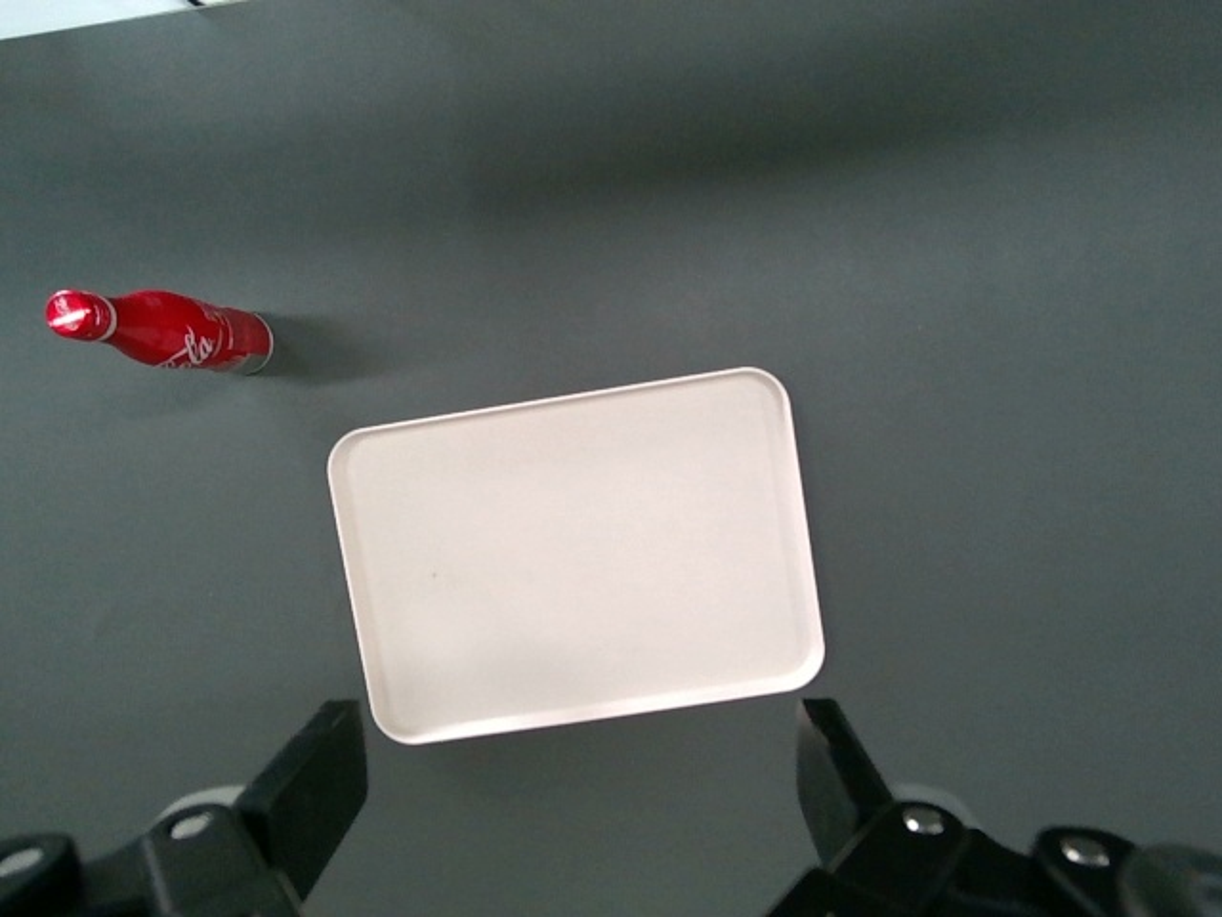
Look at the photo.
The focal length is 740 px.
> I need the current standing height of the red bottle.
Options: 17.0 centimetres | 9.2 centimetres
17.0 centimetres
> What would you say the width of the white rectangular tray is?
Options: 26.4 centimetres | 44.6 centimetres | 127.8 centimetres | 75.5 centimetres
26.4 centimetres
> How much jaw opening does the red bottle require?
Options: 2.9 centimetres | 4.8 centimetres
4.8 centimetres
